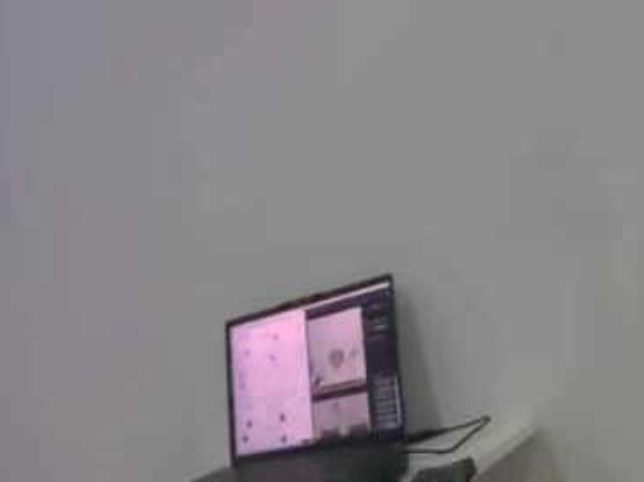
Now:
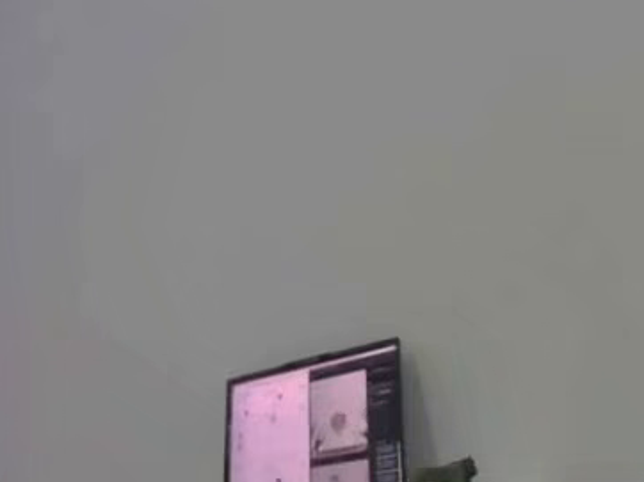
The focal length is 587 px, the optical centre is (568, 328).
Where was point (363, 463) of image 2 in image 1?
[362, 396]
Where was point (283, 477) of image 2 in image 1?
[286, 413]
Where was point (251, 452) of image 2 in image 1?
[254, 390]
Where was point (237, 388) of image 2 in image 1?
[235, 329]
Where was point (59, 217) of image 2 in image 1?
[43, 165]
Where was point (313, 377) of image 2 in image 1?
[309, 317]
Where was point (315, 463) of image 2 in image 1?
[316, 398]
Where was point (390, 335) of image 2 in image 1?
[382, 271]
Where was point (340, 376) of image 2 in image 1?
[335, 314]
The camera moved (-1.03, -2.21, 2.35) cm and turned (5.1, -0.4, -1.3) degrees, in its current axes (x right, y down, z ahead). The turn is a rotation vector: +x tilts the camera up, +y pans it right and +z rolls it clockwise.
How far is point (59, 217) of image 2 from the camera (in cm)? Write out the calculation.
Same point in image 1: (43, 165)
Lens distortion: too large to triangulate
Depth ≈ 118.8 cm
